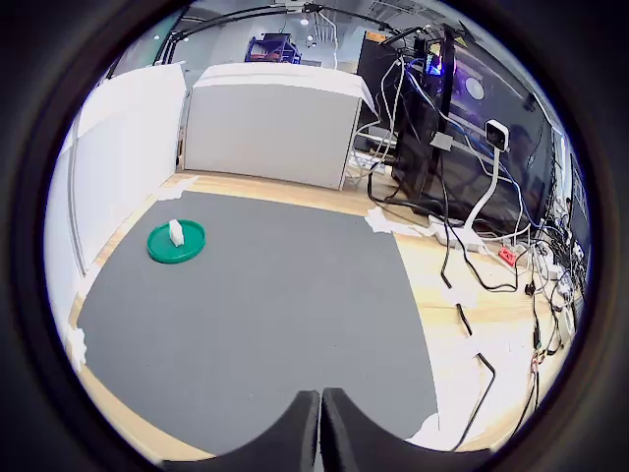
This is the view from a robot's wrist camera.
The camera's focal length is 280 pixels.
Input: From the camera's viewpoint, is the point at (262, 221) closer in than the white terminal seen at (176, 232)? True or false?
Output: false
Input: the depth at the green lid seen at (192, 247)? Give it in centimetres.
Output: 30.3 cm, roughly.
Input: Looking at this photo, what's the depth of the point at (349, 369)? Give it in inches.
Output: The depth is 8.3 in.
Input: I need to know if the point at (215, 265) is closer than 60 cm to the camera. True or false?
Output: true
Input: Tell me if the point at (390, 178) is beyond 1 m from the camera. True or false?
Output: false
